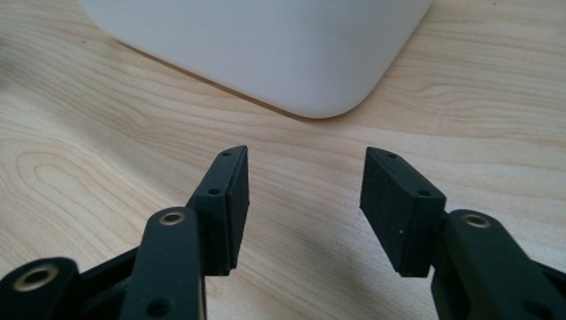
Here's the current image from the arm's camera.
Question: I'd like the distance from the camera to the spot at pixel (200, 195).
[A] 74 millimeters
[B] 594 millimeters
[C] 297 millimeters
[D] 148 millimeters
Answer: A

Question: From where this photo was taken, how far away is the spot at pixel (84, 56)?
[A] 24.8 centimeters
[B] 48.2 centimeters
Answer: A

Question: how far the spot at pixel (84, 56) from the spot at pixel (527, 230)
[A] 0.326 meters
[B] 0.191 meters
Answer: A

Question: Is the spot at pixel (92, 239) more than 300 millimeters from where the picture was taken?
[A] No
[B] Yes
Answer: A

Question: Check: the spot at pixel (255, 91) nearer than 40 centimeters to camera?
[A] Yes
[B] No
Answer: A

